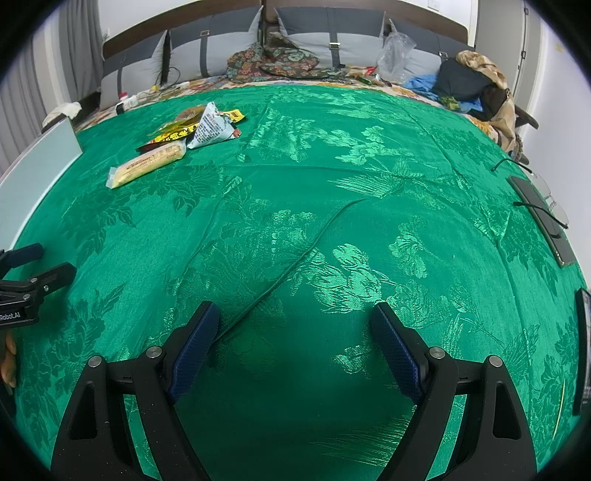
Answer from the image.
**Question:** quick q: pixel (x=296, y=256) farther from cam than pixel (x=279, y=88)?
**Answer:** no

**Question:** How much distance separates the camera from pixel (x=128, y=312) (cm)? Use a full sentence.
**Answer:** Seen from the camera, pixel (x=128, y=312) lies at a depth of 11.8 cm.

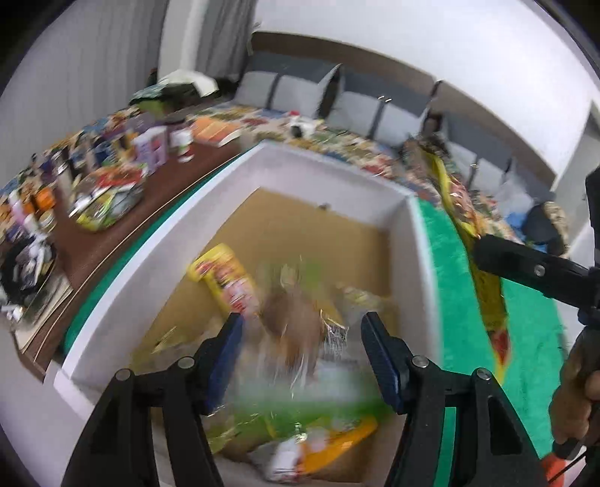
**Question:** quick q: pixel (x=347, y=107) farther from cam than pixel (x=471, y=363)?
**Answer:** yes

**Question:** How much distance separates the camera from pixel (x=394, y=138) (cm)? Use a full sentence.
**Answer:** Seen from the camera, pixel (x=394, y=138) lies at a depth of 111.2 cm.

